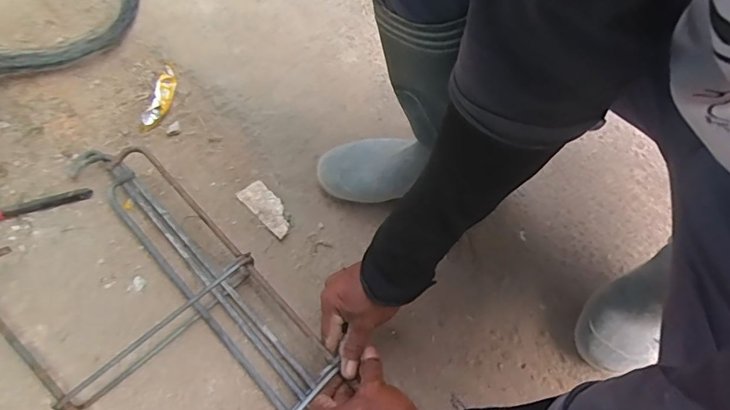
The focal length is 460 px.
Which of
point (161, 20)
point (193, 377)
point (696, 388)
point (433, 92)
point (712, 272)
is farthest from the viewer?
point (161, 20)

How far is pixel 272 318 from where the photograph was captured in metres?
0.569

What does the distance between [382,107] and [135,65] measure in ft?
1.353

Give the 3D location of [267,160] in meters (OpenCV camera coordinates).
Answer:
(-0.144, -0.066, 0.682)

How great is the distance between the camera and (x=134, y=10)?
77.8 centimetres

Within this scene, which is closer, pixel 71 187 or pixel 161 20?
pixel 71 187

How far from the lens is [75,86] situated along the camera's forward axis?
0.728 meters

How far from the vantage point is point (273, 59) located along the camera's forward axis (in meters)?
0.748

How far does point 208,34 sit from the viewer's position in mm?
771

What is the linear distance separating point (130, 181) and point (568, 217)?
0.613 m

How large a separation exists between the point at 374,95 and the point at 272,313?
37.4cm

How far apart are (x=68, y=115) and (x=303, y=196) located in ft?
1.275

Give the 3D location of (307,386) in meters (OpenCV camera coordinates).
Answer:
(-0.066, 0.209, 0.532)

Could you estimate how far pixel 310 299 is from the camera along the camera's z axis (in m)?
0.590

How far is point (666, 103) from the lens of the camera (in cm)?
36.7

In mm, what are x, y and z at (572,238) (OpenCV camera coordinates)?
(291, 47, 649)

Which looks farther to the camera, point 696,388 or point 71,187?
point 71,187

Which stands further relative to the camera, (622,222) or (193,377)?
(622,222)

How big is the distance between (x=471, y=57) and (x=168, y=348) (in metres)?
0.464

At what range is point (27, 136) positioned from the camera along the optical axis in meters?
0.675

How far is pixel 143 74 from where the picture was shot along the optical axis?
754mm

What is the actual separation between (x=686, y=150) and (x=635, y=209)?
1.103 feet

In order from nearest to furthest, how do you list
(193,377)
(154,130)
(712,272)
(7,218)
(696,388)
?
(696,388) → (712,272) → (193,377) → (7,218) → (154,130)
